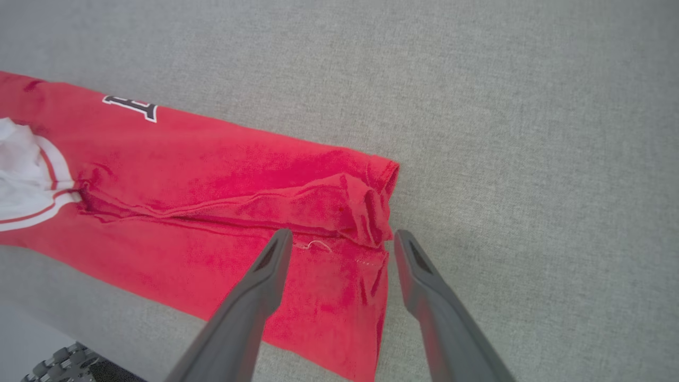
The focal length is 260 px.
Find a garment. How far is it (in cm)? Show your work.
Pixel: (187, 183)
Endpoints: (168, 305), (211, 119)
Size in pixels = sqrt((211 - 168)^2 + (305 - 119)^2) = 191 px
Actual size ≈ 14.9 cm
Distance = focal length * actual size / size in pixels = 260 * 14.9 / 191 = 20.3 cm
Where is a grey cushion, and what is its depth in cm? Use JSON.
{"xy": [512, 94], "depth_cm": 19.4}
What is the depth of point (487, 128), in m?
0.19
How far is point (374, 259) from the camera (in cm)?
16.4
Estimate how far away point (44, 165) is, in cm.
21.5
